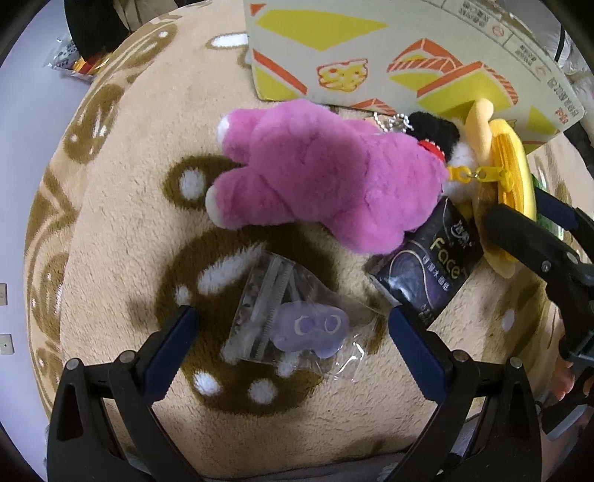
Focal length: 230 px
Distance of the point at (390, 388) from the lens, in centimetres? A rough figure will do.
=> 12 centimetres or so.
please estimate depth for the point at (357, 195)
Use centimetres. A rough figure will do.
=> I'd say 9 centimetres.
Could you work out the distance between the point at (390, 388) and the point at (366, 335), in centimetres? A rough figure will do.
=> ~5 centimetres
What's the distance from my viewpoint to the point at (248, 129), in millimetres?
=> Roughly 93 millimetres.
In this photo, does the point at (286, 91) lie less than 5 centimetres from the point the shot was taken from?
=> no
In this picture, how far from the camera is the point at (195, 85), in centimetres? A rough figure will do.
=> 13 centimetres or so.
